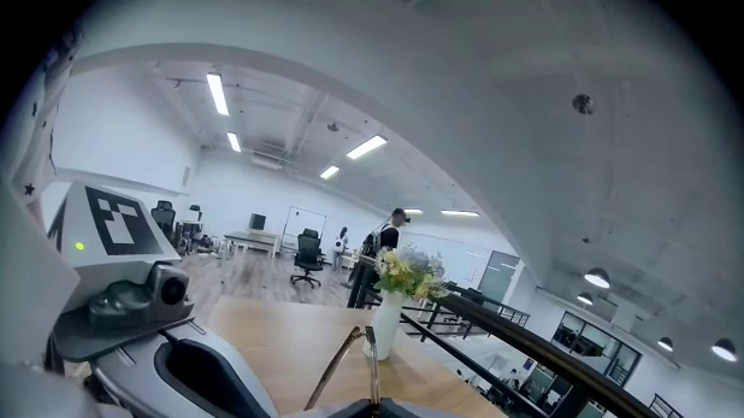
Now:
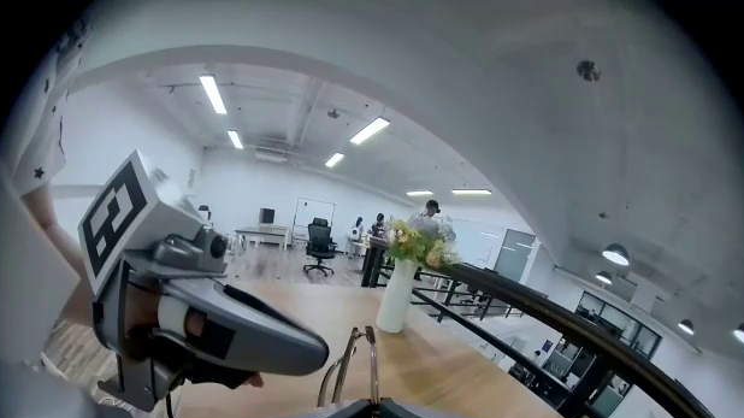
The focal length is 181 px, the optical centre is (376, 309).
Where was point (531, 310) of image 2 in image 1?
[512, 340]
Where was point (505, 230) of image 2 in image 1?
[490, 251]
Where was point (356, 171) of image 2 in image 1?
[350, 185]
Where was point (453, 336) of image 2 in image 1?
[437, 362]
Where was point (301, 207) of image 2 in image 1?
[292, 216]
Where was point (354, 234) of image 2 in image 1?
[338, 246]
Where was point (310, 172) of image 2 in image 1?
[304, 182]
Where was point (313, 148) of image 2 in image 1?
[310, 158]
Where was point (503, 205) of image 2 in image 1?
[490, 227]
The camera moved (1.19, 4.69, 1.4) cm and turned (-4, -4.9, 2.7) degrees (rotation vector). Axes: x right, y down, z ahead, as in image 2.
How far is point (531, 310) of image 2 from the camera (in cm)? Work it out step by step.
Same point in image 1: (512, 340)
Lens distortion: too large to triangulate
Estimated depth ≈ 51.8 cm
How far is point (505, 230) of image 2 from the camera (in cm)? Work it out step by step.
Same point in image 1: (490, 251)
Lens distortion: too large to triangulate
Estimated depth ≈ 402.7 cm
